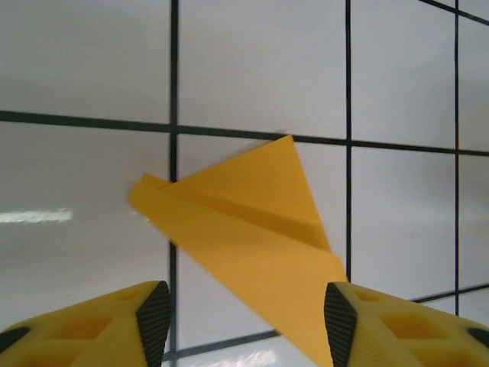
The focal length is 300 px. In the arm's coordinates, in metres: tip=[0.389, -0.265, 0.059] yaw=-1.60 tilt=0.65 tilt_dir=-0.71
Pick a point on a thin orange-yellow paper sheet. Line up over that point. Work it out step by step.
Thin orange-yellow paper sheet: at (241, 215)
Going straight down, the gripper lands at: (200, 263)
Gap right in the image: about 0.019 m
Gap up in the image: about 0.022 m
Image right, in the arm's axes = (cos(yaw), sin(yaw)) = (cos(-1.60), sin(-1.60)) = (-0.029, -1.000)
Image up, in the arm's axes = (-sin(yaw), cos(yaw)) = (1.000, -0.029)
Move = gap right * image right + gap up * image up = 0.019 * (-0.029, -1.000) + 0.022 * (1.000, -0.029) = (0.021, -0.020) m
Target = tip + move = (0.389, -0.265) + (0.021, -0.020) = (0.410, -0.285) m
Length of the move = sqrt(0.021^2 + (-0.020)^2) = 0.029 m
Lined up to begin with (within 0.02 m)? 0.029 >= 0.02, so no
